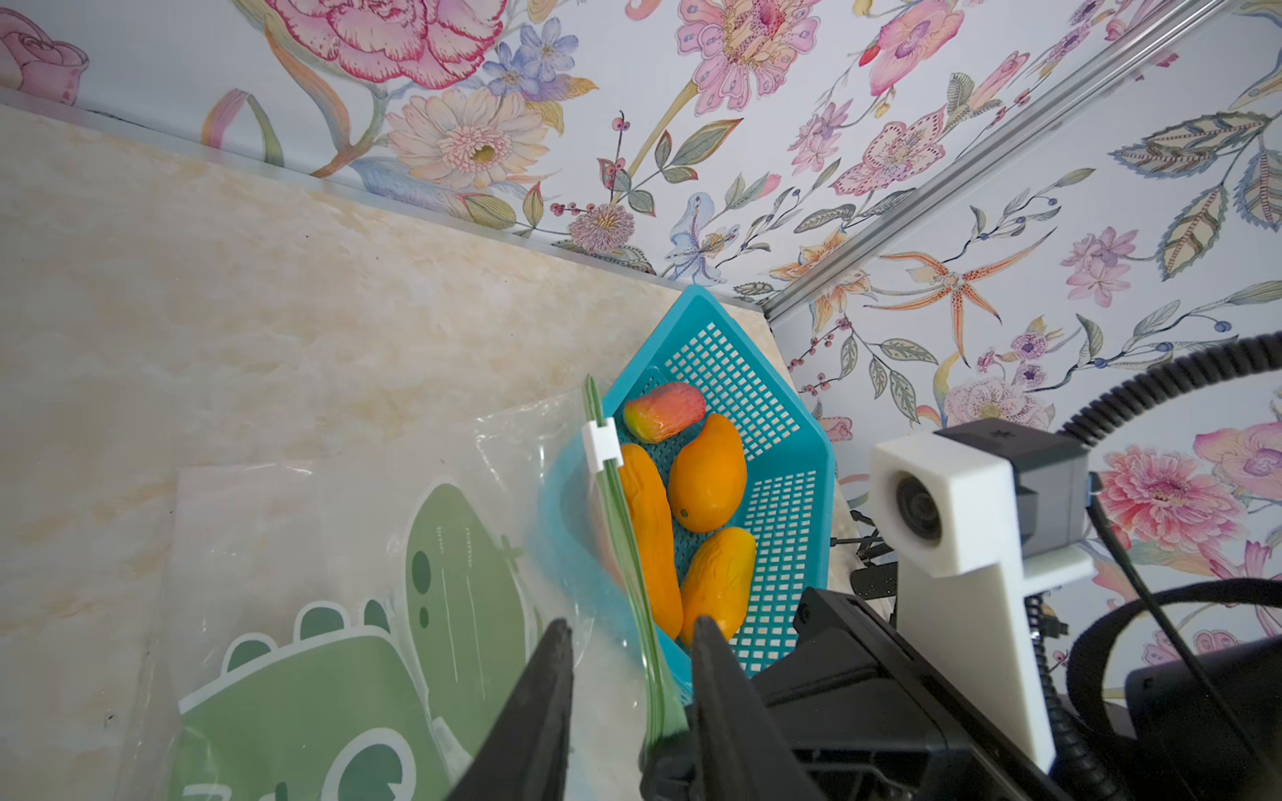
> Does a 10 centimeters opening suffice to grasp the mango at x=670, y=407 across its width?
Yes.
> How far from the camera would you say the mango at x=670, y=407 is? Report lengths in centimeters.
47.7 centimeters.
